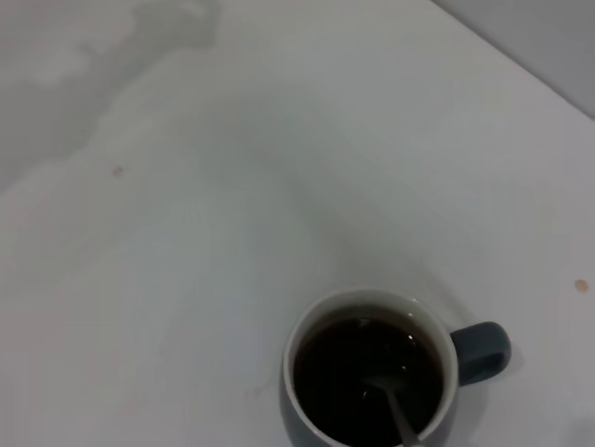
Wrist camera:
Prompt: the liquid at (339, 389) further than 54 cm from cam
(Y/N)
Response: N.

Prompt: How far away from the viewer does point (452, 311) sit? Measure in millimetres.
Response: 353 mm.

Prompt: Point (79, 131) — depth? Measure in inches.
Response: 17.6 in.

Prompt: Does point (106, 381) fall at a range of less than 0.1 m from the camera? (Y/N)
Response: N.

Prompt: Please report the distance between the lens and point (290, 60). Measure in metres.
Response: 0.476 m.

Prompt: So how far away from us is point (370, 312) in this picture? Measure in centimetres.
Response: 29.4 cm.

